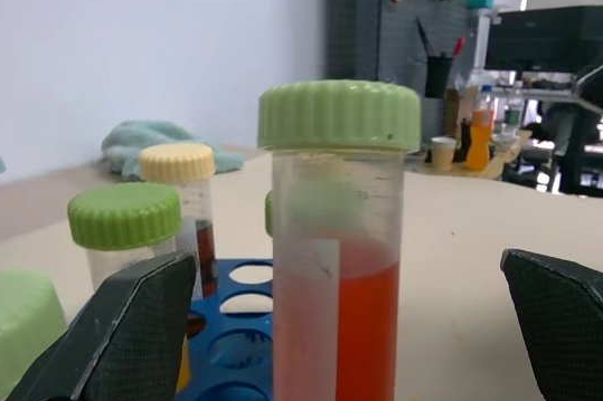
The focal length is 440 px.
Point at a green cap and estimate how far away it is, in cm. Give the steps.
Pixel: (128, 215)
Edges: (70, 225), (179, 207)
Span in pixels = √((179 - 70)² + (225 - 207)²) = 110 px
Actual span ≈ 3.3 cm
Distance from the camera = focal length × actual span / span in pixels = 440 × 3.3 / 110 = 13.2 cm
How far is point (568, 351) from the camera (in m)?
0.076
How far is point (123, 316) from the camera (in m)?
0.066
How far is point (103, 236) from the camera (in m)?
0.130
